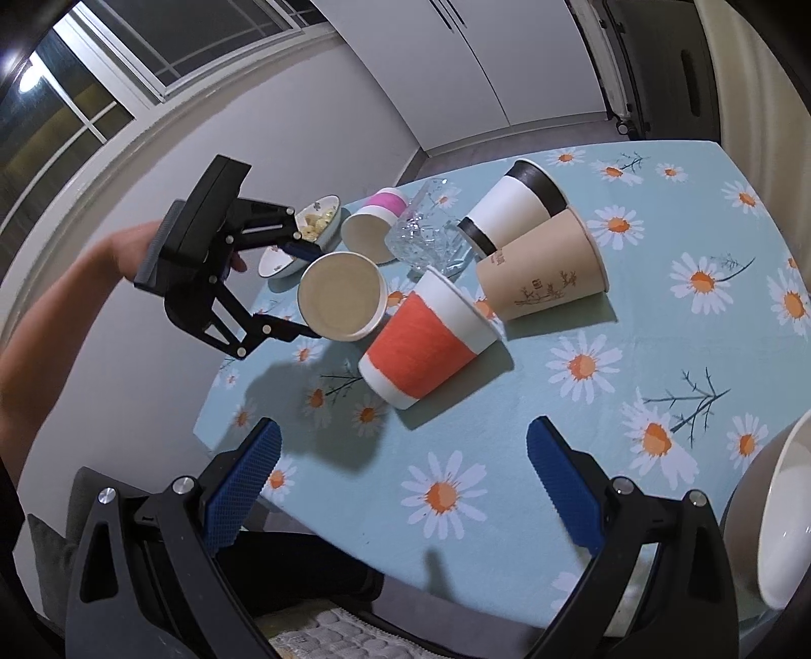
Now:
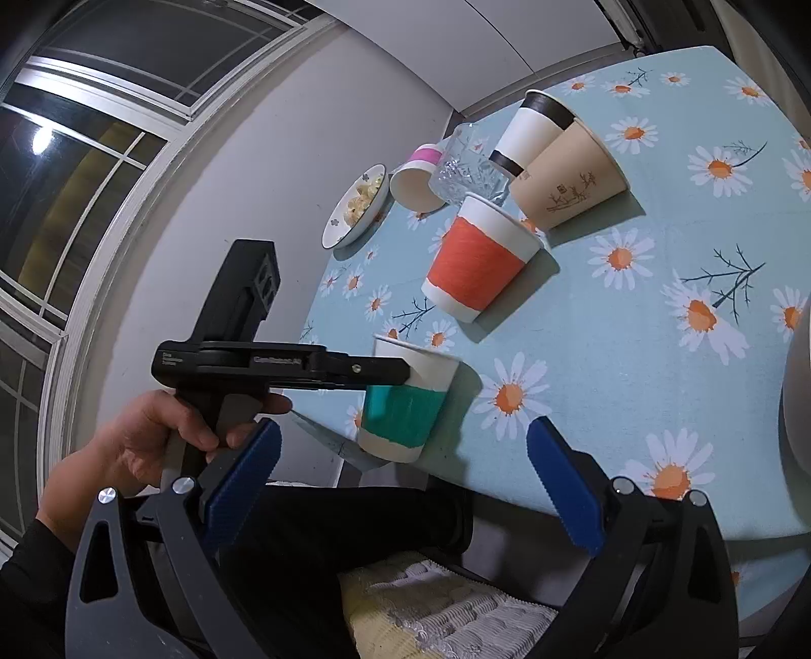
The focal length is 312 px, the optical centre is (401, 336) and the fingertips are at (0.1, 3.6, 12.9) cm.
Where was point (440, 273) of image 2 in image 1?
[384, 355]
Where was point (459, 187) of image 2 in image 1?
[417, 250]
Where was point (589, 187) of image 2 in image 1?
[567, 287]
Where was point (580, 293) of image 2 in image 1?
[532, 397]
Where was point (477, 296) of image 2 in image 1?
[419, 386]
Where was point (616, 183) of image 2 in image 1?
[597, 286]
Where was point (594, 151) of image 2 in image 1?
[583, 250]
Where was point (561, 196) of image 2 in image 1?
[535, 292]
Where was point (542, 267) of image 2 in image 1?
[495, 360]
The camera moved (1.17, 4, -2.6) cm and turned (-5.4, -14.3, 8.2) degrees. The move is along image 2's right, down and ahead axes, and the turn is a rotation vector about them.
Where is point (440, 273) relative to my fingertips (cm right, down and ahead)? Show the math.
Same point in image 1: (384, 355)
Lens distortion: small
With the camera's turn undone = (384, 355) rotated by (5.4, 14.3, -8.2) degrees = (463, 322)
Disparity in y = 322 - 273 = 49 px
Pixels from centre = 322 - 336 = -14 px
Depth = (focal length × move down - pixels from centre × move ahead) / disparity = (312 × 4 - (-14) × (-2.6)) / 49 = (1248 - 36.4) / 49 = 1211.6 / 49 = 24.7 cm
Right of the camera = (x - centre x) × depth / focal length = (440 - 401) × 24.7 / 312 = 3.1 cm
Down from the camera = (y - centre y) × depth / focal length = (273 - 336) × 24.7 / 312 = -5.0 cm
Offset = (right, down, depth) - fingertips = (3.1, -5.0, 24.7) - (0.1, 3.6, 12.9) = (3.0, -8.6, 11.8) cm
Between the fingers? no
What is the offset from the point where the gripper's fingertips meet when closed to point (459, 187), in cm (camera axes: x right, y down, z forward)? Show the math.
Same point in image 1: (417, 250)
Lens distortion: too large to triangulate
Estimated depth ≈ 29.3 cm
Right of the camera ≈ 6.0 cm
Down from the camera ≈ -15.5 cm
Offset = (right, down, depth) - fingertips = (6.0, -15.5, 29.3) - (0.1, 3.6, 12.9) = (5.9, -19.1, 16.4) cm
Between the fingers? no
